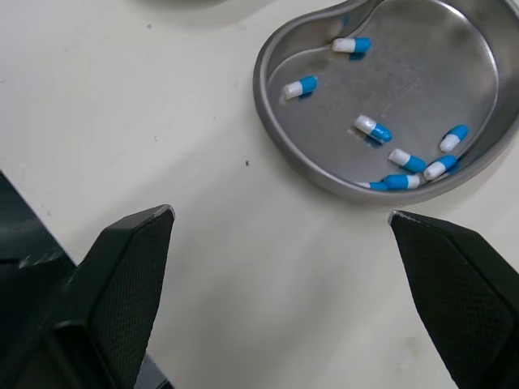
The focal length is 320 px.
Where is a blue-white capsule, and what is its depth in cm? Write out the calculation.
Location: (366, 125)
Opposite edges: (356, 118), (390, 140)
Size in the image = √((390 - 356)² + (140 - 118)²) = 40 px
True size ≈ 2.1 cm
Depth = focal length × true size / size in the image = 320 × 2.1 / 40 = 16.8 cm
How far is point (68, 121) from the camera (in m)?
0.150
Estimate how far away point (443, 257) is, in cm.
7.4
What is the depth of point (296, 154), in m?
0.141
